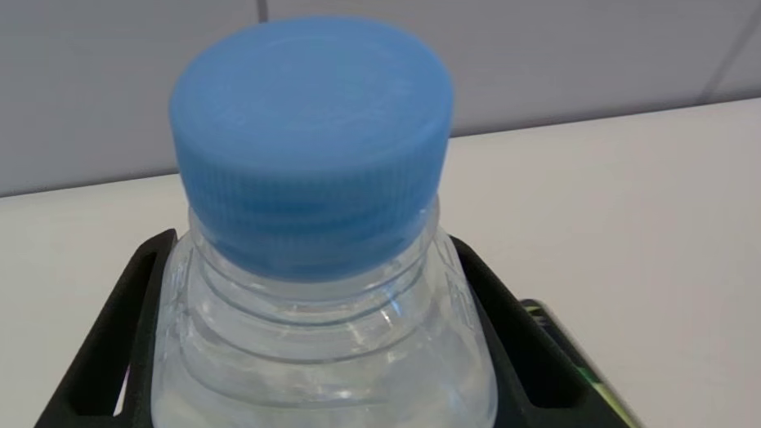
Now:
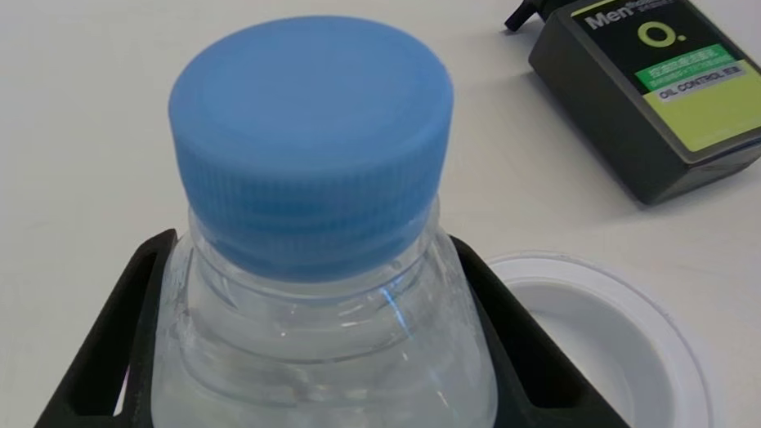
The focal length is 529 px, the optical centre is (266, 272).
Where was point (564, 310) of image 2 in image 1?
out of view
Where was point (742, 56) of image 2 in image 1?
[595, 378]
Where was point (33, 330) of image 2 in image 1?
out of view
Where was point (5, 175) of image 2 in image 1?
out of view
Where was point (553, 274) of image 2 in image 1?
out of view
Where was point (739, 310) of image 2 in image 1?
out of view
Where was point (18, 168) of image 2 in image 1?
out of view
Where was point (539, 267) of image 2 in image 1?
out of view
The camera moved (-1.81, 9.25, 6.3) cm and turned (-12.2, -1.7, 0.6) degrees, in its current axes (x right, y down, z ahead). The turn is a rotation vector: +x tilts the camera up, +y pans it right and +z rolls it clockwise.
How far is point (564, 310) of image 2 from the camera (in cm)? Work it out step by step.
Same point in image 1: out of view, so can't triangulate
Depth ≈ 21.1 cm
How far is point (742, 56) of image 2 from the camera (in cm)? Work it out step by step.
Same point in image 1: (595, 378)
Lens distortion: small
Without the rotation = (595, 378) rotated by (12.2, 1.7, -0.6) degrees = (611, 261)
Disparity in y = 261 − 56 = 205 px
Pixels from centre = 261 − 272 = -11 px
Depth = (focal length × move down − pixels from centre × move ahead) ÷ disparity = (529 × 9.25 − (-11) × 6.3) ÷ 205 = (4893.25 − (-69.3)) ÷ 205 = 4962.55 ÷ 205 = 24.2 cm
